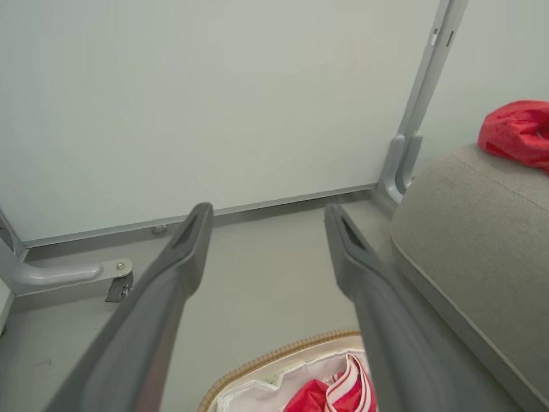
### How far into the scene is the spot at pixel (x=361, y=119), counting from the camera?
It's 27.7 inches away.

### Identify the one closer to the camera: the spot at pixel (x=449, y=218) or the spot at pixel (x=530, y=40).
I'd say the spot at pixel (x=449, y=218).

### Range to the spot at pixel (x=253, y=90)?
Depth: 22.0 inches.

